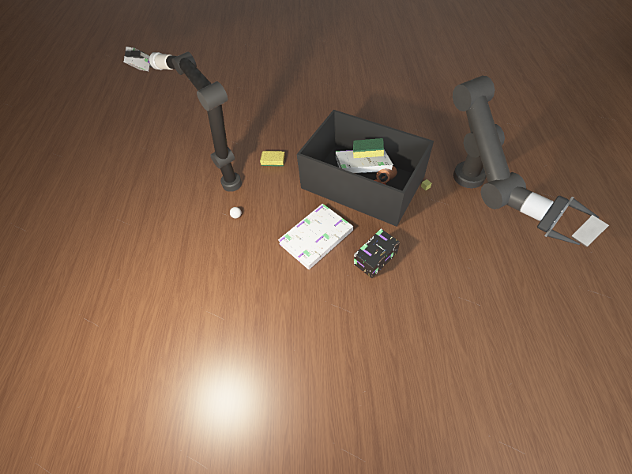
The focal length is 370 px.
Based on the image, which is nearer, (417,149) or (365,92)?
(417,149)

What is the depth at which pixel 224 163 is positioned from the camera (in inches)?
50.27

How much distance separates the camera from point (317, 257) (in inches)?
46.56

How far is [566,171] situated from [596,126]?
31.0cm

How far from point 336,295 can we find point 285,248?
0.238 meters

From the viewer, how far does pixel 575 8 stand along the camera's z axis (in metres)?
1.999

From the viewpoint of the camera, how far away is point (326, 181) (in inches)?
49.99

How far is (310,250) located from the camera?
119.6 cm

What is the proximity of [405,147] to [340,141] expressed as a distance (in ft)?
0.891

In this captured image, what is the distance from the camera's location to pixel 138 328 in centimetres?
110.6

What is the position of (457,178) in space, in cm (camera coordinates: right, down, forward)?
(50.9, -20.8, 133.7)

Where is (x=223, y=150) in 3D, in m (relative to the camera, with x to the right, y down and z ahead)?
(-0.302, -0.284, 1.224)

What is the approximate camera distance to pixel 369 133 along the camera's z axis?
1352 mm

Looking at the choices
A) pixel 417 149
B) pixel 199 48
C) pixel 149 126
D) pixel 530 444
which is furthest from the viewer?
pixel 199 48

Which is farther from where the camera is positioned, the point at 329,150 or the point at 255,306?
the point at 329,150

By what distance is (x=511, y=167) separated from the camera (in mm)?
1383

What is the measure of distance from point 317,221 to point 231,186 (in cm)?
36.0
